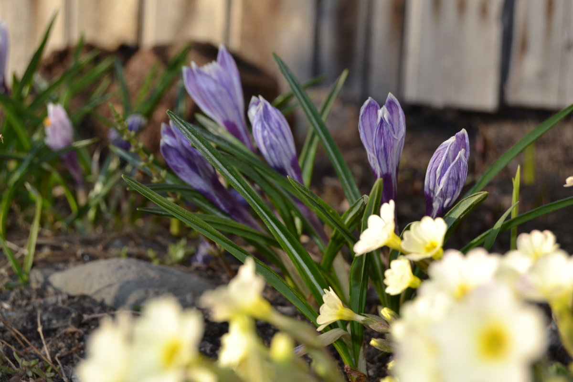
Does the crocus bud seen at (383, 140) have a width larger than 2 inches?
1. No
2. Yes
1.
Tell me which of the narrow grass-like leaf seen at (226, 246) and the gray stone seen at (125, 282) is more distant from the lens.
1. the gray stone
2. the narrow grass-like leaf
1.
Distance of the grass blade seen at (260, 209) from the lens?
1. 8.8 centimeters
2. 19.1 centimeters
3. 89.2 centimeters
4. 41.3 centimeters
4.
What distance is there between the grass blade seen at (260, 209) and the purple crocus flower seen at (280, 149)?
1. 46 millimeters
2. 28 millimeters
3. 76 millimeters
1.
